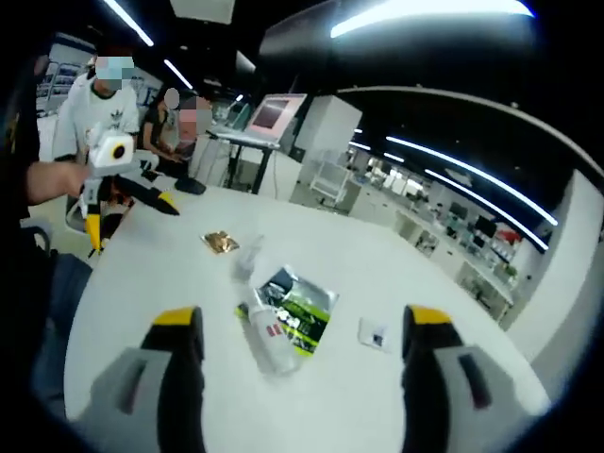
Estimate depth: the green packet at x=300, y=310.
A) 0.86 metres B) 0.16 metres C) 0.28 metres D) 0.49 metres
C
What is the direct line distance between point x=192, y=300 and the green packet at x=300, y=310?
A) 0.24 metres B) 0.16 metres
B
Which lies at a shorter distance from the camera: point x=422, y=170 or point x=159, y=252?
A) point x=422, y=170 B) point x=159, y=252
B
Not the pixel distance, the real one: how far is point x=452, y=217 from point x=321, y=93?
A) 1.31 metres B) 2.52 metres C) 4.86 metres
C
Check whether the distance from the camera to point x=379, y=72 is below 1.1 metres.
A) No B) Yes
A
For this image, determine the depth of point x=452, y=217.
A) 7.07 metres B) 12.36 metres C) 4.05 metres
C
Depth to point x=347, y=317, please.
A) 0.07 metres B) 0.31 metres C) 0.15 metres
B
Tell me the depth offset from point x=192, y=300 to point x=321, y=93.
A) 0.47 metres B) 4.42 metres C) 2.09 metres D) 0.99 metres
B
